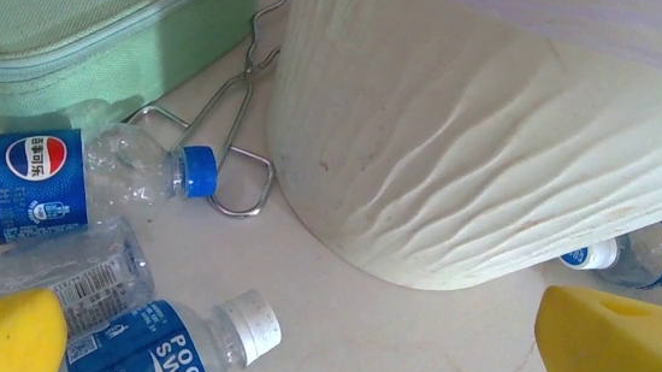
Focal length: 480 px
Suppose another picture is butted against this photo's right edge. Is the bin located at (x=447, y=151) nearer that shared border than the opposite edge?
Yes.
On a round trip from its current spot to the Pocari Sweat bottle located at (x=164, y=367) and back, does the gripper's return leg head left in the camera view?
No.
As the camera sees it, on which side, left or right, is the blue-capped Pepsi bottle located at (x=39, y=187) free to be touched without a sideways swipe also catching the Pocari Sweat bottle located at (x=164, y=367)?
Left.
